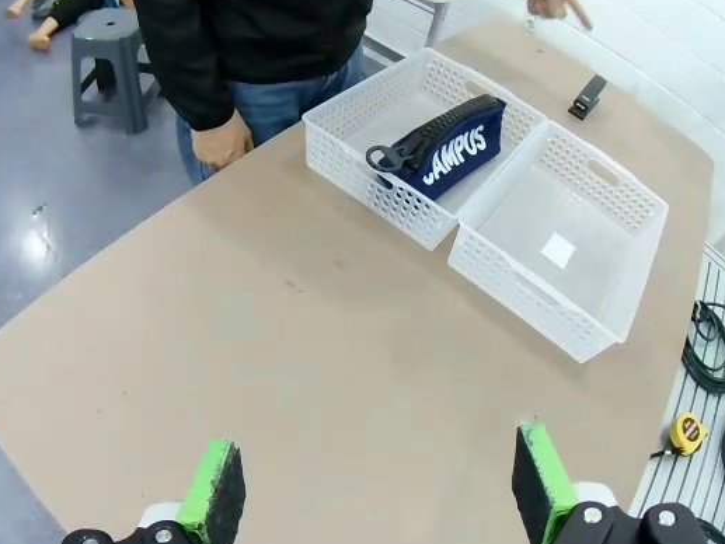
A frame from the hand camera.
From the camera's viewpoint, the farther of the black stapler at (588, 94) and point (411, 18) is point (411, 18).
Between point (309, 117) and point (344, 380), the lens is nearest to point (344, 380).
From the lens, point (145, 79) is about 2012 millimetres away.
